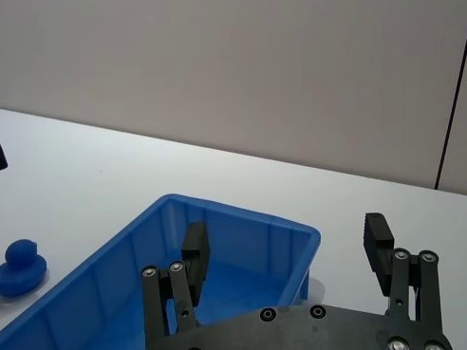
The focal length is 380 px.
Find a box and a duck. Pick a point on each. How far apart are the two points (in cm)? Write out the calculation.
Box: pixel (117, 276), depth ≈ 34.2 cm
Duck: pixel (17, 267), depth ≈ 36.8 cm
Offset in the image plane ≈ 11.1 cm
Depth offset = 36.8 − 34.2 = 2.6 cm
Distance = √(offset in the image plane² + depth offset²) = √(11.1² + 2.6²) = 11.4 cm
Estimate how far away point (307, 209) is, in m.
0.516
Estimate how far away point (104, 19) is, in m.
0.652
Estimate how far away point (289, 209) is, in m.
0.515
